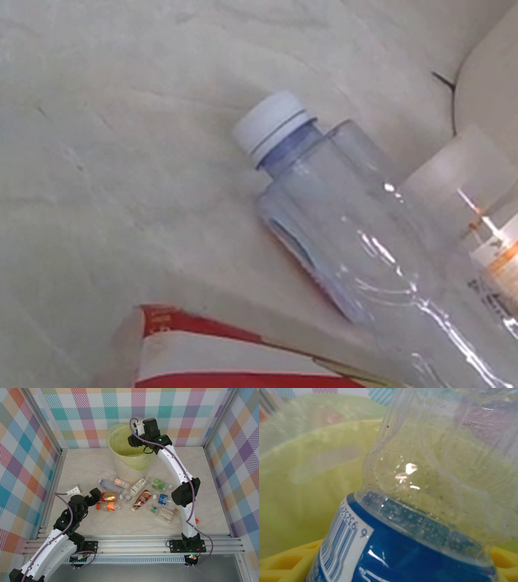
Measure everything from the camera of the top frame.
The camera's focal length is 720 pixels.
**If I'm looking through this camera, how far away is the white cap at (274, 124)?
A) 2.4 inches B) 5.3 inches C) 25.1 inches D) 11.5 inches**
D) 11.5 inches

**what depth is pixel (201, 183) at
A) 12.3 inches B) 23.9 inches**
A) 12.3 inches

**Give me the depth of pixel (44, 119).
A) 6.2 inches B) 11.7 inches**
B) 11.7 inches

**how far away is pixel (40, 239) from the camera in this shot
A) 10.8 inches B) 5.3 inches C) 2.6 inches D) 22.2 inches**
A) 10.8 inches

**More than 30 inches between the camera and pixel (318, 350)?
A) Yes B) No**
B) No

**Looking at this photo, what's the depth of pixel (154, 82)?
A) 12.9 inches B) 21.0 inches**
A) 12.9 inches

